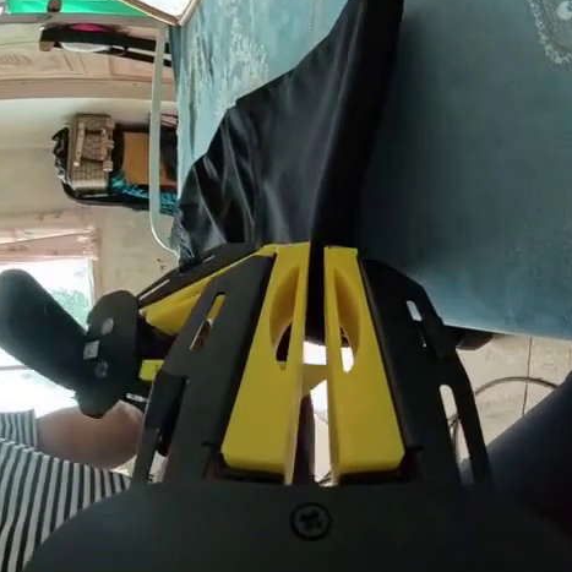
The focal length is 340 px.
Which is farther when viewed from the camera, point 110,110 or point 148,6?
point 110,110

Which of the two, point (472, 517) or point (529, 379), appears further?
point (529, 379)

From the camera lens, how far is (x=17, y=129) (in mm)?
2344

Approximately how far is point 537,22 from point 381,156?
173 mm

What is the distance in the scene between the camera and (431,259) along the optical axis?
251 millimetres

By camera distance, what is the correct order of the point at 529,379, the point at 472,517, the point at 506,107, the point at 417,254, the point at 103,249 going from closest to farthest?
the point at 472,517
the point at 506,107
the point at 417,254
the point at 529,379
the point at 103,249

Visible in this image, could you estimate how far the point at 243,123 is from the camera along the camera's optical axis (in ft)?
1.756

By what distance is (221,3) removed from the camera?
2.415ft

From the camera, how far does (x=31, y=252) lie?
2.983 meters

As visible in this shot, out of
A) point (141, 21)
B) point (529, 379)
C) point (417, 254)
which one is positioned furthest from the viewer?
point (141, 21)

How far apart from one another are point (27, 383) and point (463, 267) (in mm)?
4343

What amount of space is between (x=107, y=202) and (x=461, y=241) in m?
3.231

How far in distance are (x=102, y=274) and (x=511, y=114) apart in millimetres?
3815

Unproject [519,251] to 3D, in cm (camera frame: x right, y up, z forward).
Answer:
(14.5, 1.9, 18.2)

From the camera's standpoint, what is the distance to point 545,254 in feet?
0.546

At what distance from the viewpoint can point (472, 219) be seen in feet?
0.699

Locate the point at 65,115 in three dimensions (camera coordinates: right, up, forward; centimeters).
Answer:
(-184.1, 133.8, 228.5)

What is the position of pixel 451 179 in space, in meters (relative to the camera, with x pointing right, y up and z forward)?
(0.120, 0.077, 0.224)

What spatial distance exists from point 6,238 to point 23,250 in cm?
23.0

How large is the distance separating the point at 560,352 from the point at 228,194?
913 mm

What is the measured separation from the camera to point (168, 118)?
2.536 m

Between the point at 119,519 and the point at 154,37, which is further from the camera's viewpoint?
the point at 154,37

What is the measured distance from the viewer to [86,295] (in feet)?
11.201
